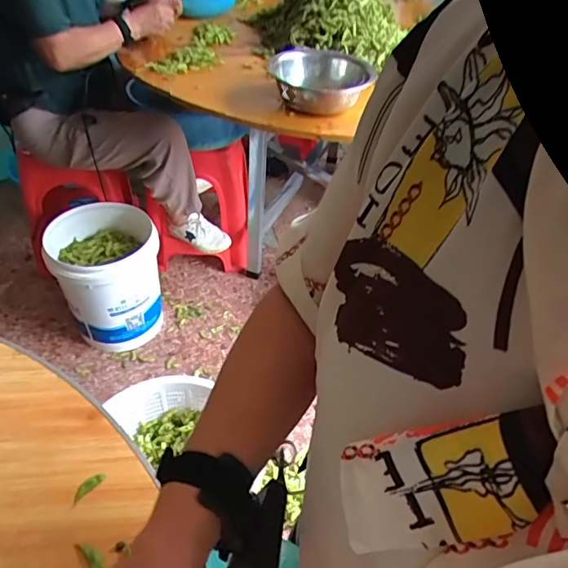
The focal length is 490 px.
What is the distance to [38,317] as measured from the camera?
164.2cm

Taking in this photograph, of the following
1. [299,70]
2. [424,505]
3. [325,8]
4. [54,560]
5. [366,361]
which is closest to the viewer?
[424,505]

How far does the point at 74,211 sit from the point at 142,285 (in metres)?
0.290

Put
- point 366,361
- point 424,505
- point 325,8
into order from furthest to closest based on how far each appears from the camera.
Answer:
point 325,8 > point 366,361 > point 424,505

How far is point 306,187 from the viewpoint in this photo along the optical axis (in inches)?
83.49

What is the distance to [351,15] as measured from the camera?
4.173 ft

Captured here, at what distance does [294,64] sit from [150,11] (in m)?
0.423

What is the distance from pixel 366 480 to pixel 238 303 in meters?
1.547

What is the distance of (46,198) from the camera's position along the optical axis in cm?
164.6

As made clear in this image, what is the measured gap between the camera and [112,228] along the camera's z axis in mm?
1524

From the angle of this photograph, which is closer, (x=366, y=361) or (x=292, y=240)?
(x=366, y=361)

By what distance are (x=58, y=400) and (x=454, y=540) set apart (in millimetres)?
495

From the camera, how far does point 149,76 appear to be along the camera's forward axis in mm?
1210

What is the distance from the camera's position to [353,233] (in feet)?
0.834

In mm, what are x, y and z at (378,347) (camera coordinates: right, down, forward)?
(43, 29, 224)

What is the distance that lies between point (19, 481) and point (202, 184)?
152.0cm

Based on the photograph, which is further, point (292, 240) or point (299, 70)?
point (292, 240)

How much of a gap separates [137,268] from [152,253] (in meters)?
0.060

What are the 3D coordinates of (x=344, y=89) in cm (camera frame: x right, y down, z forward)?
(13.2, -42.2, 105.4)

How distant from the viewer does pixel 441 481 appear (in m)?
0.189

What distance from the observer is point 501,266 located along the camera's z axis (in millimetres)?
184

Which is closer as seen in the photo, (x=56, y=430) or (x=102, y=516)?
(x=102, y=516)

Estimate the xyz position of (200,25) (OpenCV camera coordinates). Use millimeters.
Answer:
(-239, -737, 1387)
